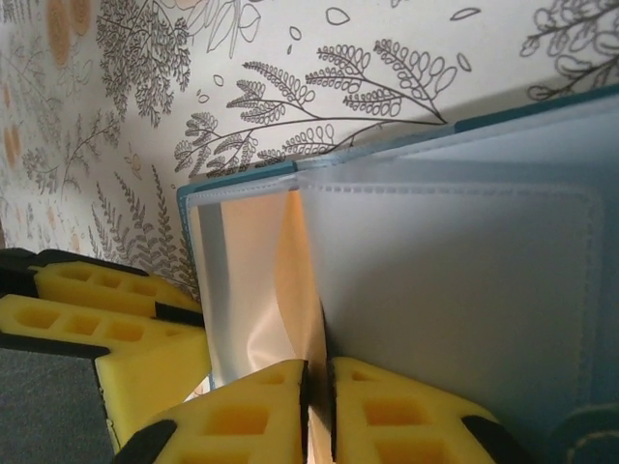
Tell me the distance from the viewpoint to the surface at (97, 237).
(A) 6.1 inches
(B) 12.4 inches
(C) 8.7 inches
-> (C) 8.7 inches
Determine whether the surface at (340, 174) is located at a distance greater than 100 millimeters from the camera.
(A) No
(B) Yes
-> (A) No
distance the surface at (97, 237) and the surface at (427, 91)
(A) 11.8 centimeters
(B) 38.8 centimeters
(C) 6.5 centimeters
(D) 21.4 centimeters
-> (D) 21.4 centimeters
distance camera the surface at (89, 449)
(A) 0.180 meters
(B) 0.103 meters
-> (B) 0.103 meters
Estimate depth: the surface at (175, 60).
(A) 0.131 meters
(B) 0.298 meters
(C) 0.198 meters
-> (A) 0.131 meters
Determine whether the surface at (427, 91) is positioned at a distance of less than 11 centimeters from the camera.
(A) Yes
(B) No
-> (A) Yes
